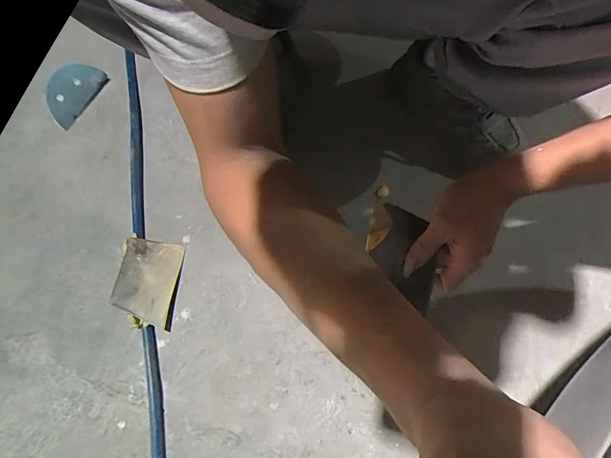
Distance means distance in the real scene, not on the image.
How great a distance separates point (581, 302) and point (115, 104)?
0.778 meters

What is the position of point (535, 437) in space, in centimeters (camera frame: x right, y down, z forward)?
(8.0, 7.3, 13.0)

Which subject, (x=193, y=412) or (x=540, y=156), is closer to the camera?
(x=540, y=156)

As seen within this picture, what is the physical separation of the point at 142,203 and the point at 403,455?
485 mm

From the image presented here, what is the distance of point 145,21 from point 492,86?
0.335 m

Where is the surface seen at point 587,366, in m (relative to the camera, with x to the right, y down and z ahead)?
(0.182, 0.089, 0.242)

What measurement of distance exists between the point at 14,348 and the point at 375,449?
0.462 m

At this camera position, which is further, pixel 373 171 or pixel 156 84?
pixel 156 84

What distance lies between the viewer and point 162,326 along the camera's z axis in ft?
1.584

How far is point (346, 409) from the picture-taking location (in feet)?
1.464

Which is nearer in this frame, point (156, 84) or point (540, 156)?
point (540, 156)

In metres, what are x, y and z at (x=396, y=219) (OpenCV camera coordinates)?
(0.098, -0.010, 0.405)

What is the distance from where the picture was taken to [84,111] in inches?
25.72

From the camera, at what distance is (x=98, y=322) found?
491mm

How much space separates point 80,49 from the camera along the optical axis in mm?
627

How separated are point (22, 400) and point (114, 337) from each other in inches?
4.56

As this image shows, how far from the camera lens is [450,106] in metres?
0.549

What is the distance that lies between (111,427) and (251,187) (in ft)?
1.198

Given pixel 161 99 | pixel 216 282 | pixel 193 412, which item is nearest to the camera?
pixel 193 412

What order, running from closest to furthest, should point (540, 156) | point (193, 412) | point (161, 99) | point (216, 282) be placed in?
point (540, 156)
point (193, 412)
point (216, 282)
point (161, 99)

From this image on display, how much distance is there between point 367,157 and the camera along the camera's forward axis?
0.596 metres

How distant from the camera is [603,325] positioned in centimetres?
47.5

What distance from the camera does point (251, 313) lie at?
0.494 meters
